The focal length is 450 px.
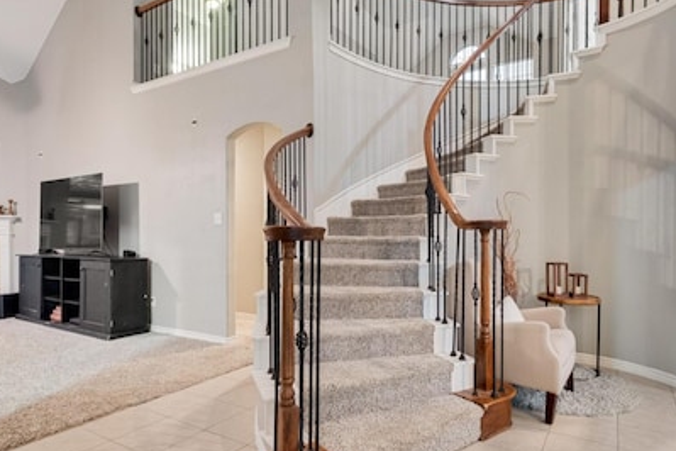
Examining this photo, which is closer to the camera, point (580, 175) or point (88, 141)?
point (580, 175)

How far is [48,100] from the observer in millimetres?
6973

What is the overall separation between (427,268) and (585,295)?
145cm

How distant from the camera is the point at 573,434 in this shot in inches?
98.6

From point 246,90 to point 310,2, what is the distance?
1.07 m

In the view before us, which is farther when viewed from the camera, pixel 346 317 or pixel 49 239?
pixel 49 239

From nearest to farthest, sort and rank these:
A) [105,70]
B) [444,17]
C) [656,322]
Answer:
[656,322] → [105,70] → [444,17]

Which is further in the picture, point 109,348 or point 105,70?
point 105,70

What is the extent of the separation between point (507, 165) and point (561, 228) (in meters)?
0.76

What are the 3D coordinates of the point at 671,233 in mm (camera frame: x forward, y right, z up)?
(3250, 2555, -61)

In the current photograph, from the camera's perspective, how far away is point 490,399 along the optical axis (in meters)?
2.54

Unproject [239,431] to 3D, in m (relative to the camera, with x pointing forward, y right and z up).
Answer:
(2.69, -0.58, -1.24)

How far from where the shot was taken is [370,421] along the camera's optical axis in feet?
7.51

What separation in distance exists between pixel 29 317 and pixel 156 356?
10.0 ft

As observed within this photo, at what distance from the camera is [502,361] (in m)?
2.70

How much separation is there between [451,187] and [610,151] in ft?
4.44

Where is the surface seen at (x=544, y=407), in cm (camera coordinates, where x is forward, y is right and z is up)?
(288, 140, -123)

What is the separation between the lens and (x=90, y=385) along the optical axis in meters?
3.53

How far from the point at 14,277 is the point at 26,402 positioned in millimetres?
4724

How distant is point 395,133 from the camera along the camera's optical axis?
510 cm

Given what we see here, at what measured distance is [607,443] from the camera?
239 cm

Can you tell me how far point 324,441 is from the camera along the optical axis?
209 cm

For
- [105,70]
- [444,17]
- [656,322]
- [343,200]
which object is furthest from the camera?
[444,17]
